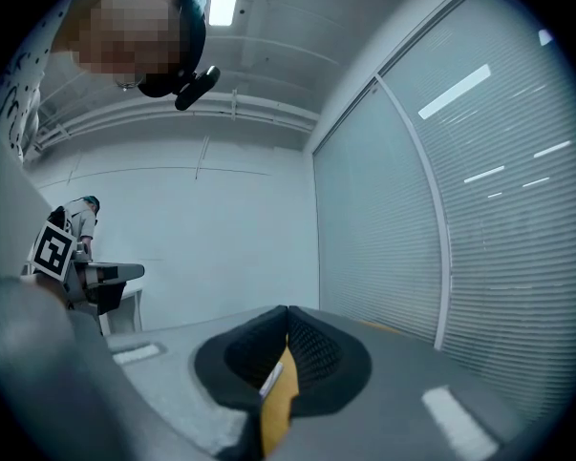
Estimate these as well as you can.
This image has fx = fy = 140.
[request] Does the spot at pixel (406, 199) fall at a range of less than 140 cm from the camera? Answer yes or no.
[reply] yes
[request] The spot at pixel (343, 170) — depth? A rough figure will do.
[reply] 116 cm
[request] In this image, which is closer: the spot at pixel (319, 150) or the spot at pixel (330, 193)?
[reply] the spot at pixel (330, 193)
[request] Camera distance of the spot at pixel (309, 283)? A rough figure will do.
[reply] 153 cm
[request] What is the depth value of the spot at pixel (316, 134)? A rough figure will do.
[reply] 161 cm
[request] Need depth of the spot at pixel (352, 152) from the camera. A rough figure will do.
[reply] 104 cm
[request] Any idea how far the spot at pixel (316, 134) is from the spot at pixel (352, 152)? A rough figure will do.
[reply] 83 cm
